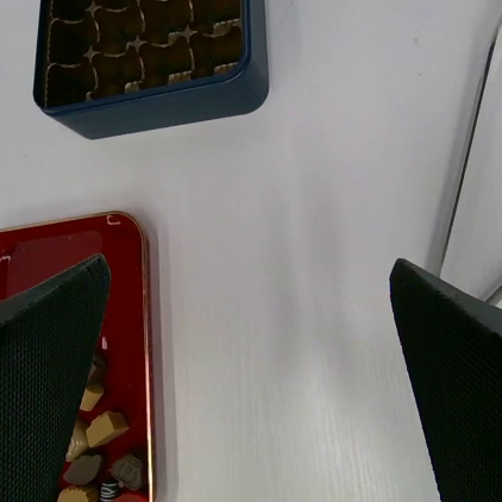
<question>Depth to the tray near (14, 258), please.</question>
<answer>41.1 centimeters</answer>
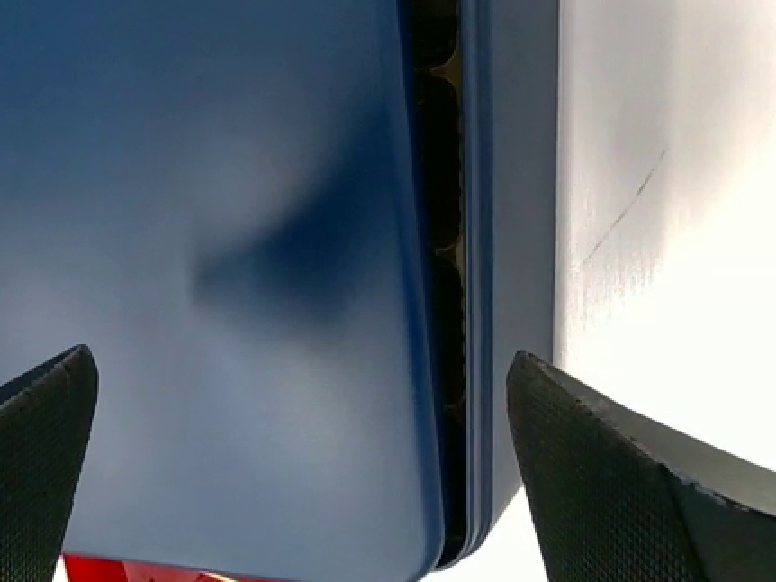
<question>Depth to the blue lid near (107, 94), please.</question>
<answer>16.1 centimeters</answer>
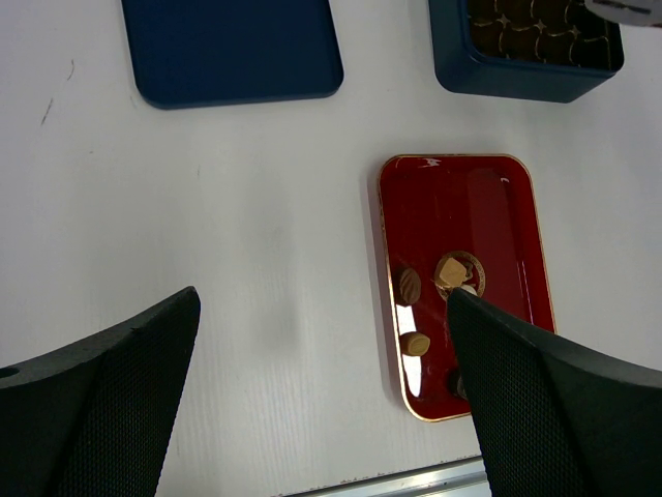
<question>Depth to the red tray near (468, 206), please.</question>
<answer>40.5 centimeters</answer>
